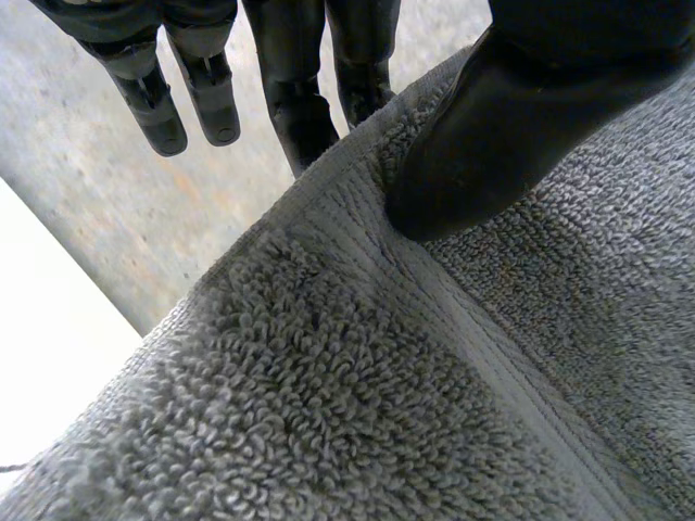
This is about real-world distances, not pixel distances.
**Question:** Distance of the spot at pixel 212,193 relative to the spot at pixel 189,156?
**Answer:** around 0.073 metres

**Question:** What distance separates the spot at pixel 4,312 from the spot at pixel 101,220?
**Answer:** around 0.200 metres

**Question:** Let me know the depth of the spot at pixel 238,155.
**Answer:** around 0.717 metres

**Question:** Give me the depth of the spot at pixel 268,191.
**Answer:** around 0.722 metres

